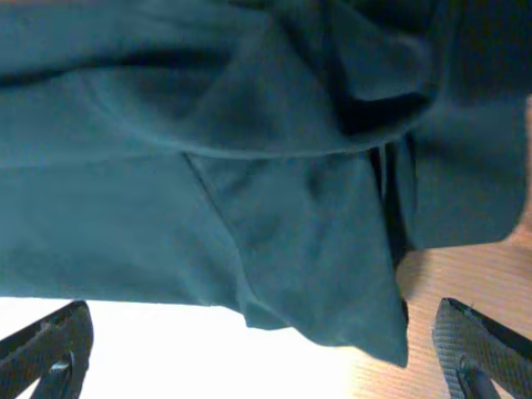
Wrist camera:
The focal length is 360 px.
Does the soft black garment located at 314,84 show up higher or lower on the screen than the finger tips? higher
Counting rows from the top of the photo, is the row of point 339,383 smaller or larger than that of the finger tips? larger
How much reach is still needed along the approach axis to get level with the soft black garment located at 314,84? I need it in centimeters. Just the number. 12.8
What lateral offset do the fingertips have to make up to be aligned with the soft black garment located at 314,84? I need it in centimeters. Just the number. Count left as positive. -2.8
